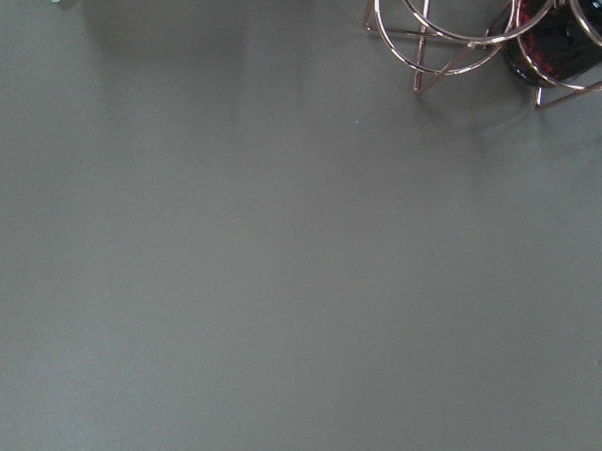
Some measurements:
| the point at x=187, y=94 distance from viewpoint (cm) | 34.9 |
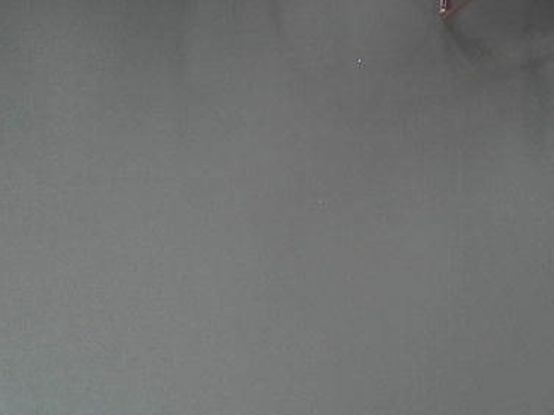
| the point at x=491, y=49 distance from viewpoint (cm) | 34.8 |
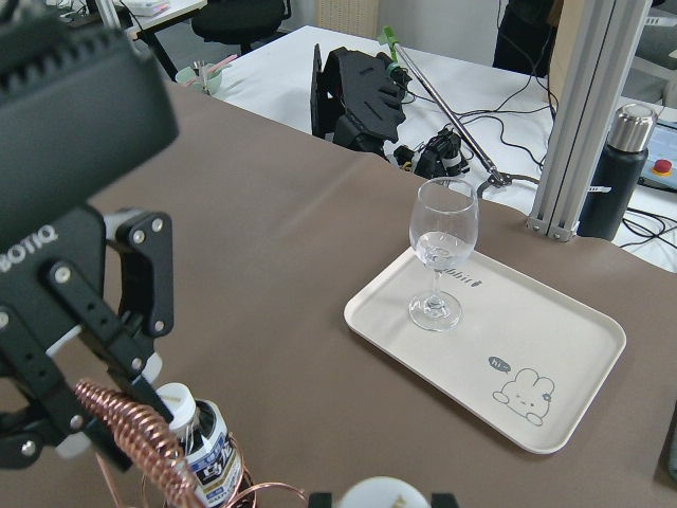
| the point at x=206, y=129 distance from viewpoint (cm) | 106.7 |
